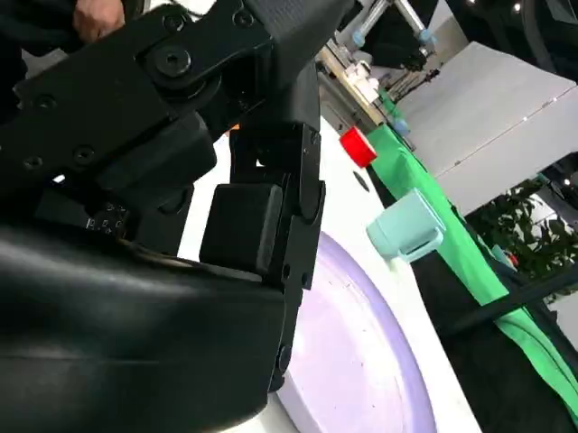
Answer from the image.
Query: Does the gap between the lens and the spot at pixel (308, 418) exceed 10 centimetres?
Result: Yep
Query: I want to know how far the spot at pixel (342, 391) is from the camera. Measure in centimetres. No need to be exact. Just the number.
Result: 25
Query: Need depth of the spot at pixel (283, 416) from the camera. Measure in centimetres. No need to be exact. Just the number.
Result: 20
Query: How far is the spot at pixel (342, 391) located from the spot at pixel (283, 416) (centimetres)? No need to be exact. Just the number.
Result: 7
